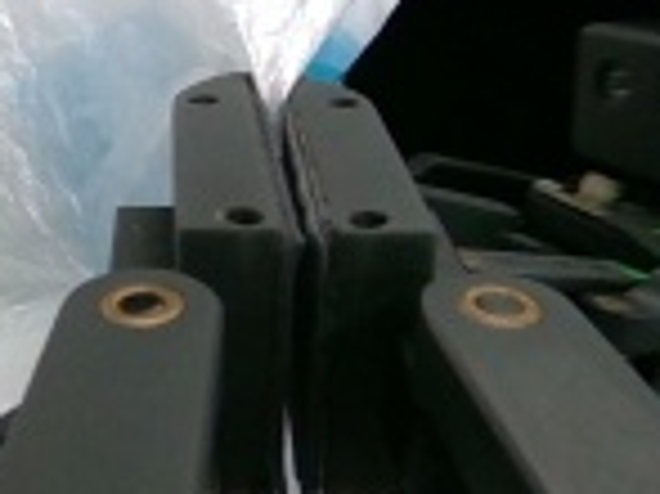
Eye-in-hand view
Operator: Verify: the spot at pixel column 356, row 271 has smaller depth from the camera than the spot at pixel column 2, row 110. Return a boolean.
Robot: True
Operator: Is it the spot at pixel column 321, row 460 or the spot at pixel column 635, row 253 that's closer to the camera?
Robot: spot at pixel column 321, row 460
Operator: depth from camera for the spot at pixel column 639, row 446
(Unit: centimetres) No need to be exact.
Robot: 7
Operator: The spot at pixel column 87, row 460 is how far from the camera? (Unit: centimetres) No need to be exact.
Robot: 6
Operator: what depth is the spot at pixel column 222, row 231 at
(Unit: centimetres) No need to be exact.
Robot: 9
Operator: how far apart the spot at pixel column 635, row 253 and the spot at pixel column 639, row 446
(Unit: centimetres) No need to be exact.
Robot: 14
